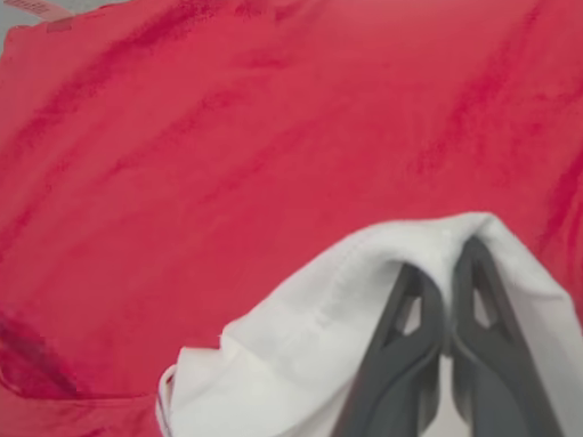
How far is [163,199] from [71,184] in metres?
0.071

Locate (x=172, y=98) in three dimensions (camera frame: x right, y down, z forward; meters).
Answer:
(-0.052, -0.054, 0.275)

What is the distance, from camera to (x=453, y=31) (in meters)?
0.183

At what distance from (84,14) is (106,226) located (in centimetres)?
16.6

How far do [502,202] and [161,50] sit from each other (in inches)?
8.17

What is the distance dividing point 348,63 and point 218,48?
0.264ft

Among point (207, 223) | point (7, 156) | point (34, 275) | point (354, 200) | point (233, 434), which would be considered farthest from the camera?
point (7, 156)

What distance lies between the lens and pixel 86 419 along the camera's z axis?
0.214 meters

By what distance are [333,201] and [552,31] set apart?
88mm

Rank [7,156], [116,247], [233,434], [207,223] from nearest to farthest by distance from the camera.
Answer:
[233,434], [207,223], [116,247], [7,156]

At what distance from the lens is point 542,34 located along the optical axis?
6.31 inches

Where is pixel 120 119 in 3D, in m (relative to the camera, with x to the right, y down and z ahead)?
(-0.078, -0.047, 0.294)

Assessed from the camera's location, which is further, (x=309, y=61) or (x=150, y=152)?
(x=150, y=152)

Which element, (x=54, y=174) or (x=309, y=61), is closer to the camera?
(x=309, y=61)

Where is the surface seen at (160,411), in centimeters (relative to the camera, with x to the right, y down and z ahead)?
(-4.0, 6.1, 19.3)

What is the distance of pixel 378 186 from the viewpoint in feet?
0.588

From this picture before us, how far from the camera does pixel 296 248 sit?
0.627 feet

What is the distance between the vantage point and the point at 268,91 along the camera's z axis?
0.233 meters

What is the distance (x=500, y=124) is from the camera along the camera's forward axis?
16.0 cm

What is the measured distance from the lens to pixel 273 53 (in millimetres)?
241

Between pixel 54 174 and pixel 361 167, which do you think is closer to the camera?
pixel 361 167

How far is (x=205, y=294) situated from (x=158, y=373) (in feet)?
0.101

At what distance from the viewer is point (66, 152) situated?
0.311 metres
